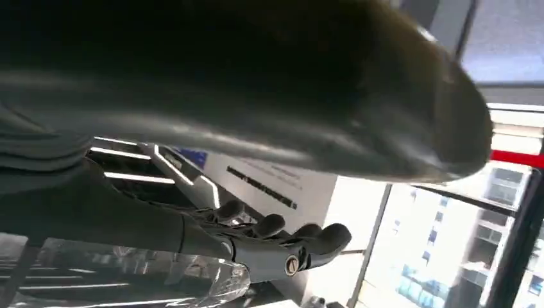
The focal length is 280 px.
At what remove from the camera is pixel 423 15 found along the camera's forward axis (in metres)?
0.988
